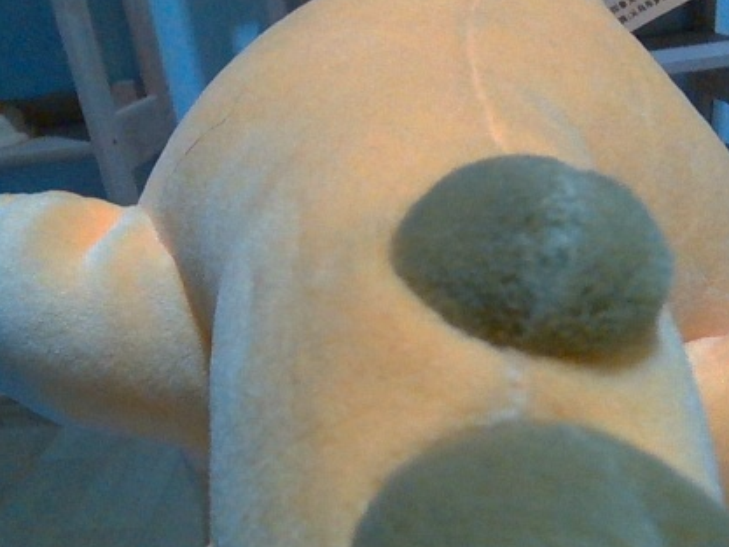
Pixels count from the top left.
Input: Estimate depth: the spot at pixel [555, 532]. Reply in plain English.
Output: The spot at pixel [555, 532] appears at a camera distance of 2.3 inches.
Input: From the camera, how far is the spot at pixel [270, 470]? Reply in plain English.
Output: The range from the camera to the spot at pixel [270, 470] is 2.9 inches.
Input: How much distance separates the camera from the spot at pixel [264, 497]? Reply in plain English.
Output: Measured from the camera, the spot at pixel [264, 497] is 2.9 inches away.
Input: please estimate depth for the spot at pixel [51, 378]
Reply in plain English.
Output: The range from the camera to the spot at pixel [51, 378] is 4.4 inches.
Input: For this image, determine the depth of the spot at pixel [451, 493]. Reply in plain English.
Output: The spot at pixel [451, 493] sits 2.5 inches from the camera.
Input: Verify: the spot at pixel [9, 345] has smaller depth from the camera than the spot at pixel [439, 500]. True or false?
Output: false
Input: In the actual world, the spot at pixel [51, 378] is how far from the spot at pixel [270, 470]? Reply in plain English.
Output: Taking depth into account, the spot at pixel [51, 378] and the spot at pixel [270, 470] are 2.2 inches apart.
